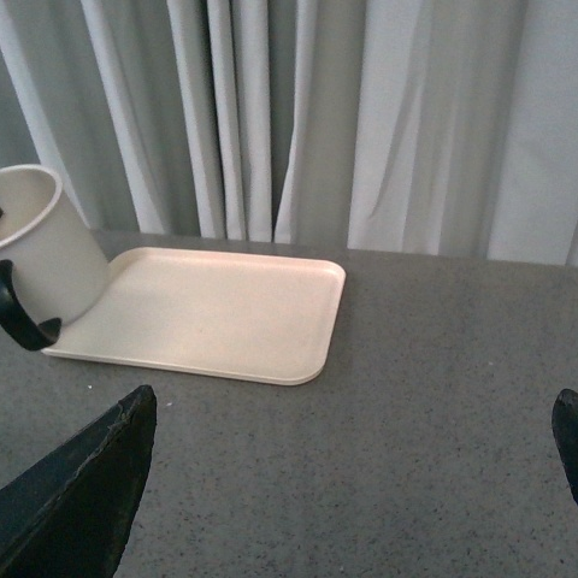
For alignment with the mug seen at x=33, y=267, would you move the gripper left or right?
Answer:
Easy: left.
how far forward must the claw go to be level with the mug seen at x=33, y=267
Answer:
That'd be 12.0 inches.
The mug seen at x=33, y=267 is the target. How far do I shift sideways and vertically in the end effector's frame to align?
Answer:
Go 10.4 inches left and 4.9 inches down.
